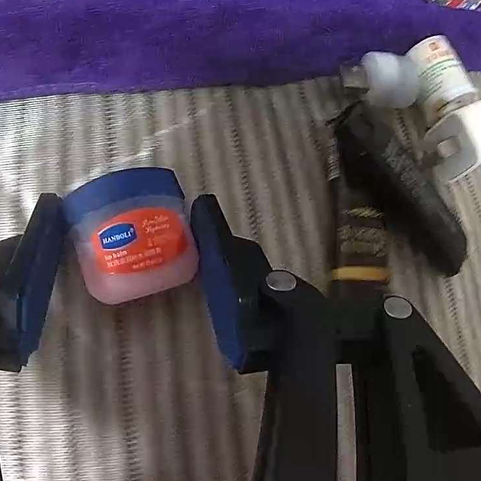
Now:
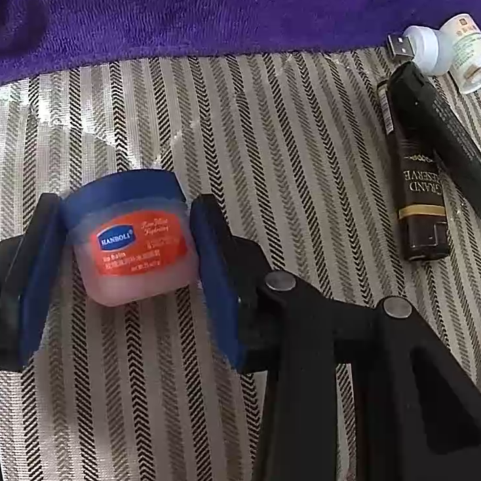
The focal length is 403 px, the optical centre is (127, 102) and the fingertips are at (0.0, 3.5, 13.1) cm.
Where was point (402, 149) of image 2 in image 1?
[342, 202]
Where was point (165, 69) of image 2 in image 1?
[75, 107]
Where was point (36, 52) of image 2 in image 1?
out of view
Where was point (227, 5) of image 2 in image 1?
[135, 41]
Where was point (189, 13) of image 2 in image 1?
[92, 50]
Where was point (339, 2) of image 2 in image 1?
[277, 31]
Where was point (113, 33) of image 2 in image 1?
[16, 70]
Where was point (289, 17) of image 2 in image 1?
[213, 50]
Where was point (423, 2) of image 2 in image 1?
[386, 25]
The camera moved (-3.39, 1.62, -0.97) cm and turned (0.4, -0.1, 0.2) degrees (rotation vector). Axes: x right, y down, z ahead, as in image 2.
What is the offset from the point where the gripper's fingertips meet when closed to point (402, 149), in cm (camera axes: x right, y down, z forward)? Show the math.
Same point in image 1: (342, 202)
Lens distortion: too large to triangulate
Estimated depth ≈ 12.9 cm
Right of the camera ≈ 10.7 cm
Down from the camera ≈ 1.8 cm
From the fingertips = (right, down, depth) - fingertips = (10.7, 1.8, 12.9) - (0.0, 3.5, 13.1) = (10.7, -1.7, -0.2) cm
Between the fingers? no
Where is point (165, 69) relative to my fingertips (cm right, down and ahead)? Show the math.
Same point in image 1: (75, 107)
Lens distortion: small
With the camera's turn undone = (75, 107) rotated by (-0.4, 0.1, -0.2) degrees = (76, 110)
Shift in x = 76 - 165 = -89 px
Pixels from centre = 76 - 127 = -51 px
Depth = (focal length * move right - pixels from centre * move ahead) / shift = (403 * (-3.39) - (-51) * (-0.97)) / (-89) = (-1366.17 - 49.47) / (-89) = -1415.64 / (-89) = 15.9 cm
Right of the camera = (x - centre x) * depth / focal length = (165 - 127) * 15.9 / 403 = 1.5 cm
Down from the camera = (y - centre y) * depth / focal length = (69 - 102) * 15.9 / 403 = -1.3 cm
From the fingertips = (right, down, depth) - fingertips = (1.5, -1.3, 15.9) - (0.0, 3.5, 13.1) = (1.5, -4.8, 2.8) cm
Between the fingers? no
